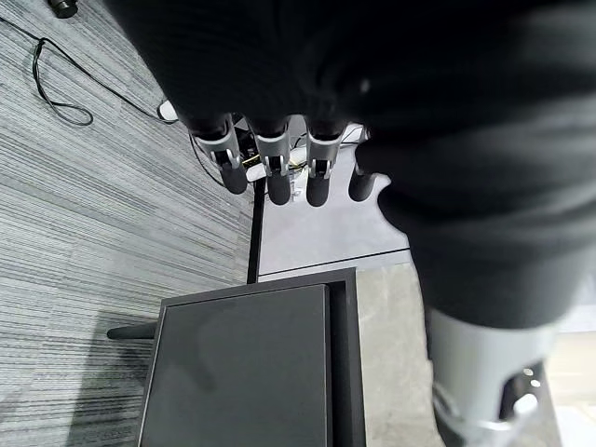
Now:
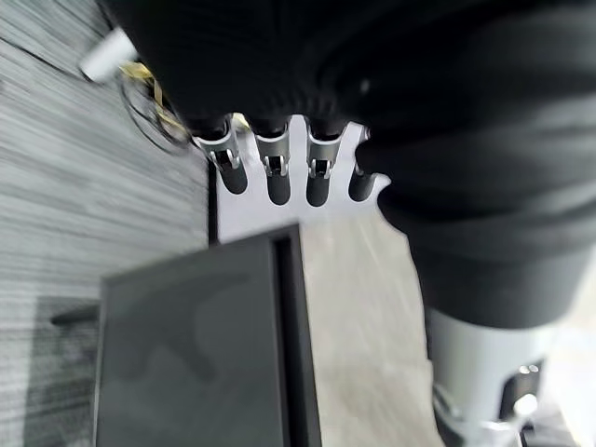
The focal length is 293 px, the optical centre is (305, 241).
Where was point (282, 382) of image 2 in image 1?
[329, 429]
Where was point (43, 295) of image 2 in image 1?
[104, 309]
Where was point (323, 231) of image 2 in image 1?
[378, 282]
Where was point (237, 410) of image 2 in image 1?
out of view
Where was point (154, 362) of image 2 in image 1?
[202, 389]
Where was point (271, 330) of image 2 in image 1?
[321, 374]
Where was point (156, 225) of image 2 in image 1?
[205, 251]
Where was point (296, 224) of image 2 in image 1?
[353, 273]
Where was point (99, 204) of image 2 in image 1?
[159, 229]
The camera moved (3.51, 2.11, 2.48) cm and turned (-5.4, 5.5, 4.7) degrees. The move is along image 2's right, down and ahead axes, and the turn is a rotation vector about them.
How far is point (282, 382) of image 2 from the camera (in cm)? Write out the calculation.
In image 1: (329, 429)
Lens distortion: small
With the camera's turn undone = (329, 429) rotated by (5.4, -5.5, -4.7) degrees = (314, 390)
Disparity in x = 314 - 282 = 32 px
Pixels from centre = 314 - 305 = 9 px
Depth = (focal length * move right - pixels from centre * move ahead) / disparity = (293 * 3.51 - 9 * 2.48) / 32 = (1028.43 - 22.32) / 32 = 1006.11 / 32 = 31.4 cm
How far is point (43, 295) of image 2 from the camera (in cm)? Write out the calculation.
In image 1: (104, 309)
Lens distortion: small
With the camera's turn undone = (104, 309) rotated by (5.4, -5.5, -4.7) degrees = (70, 302)
Disparity in x = 70 - 43 = 27 px
Pixels from centre = 70 - 305 = -235 px
Depth = (focal length * move right - pixels from centre * move ahead) / disparity = (293 * 3.51 - (-235) * 2.48) / 27 = (1028.43 - (-582.8)) / 27 = 1611.23 / 27 = 59.7 cm
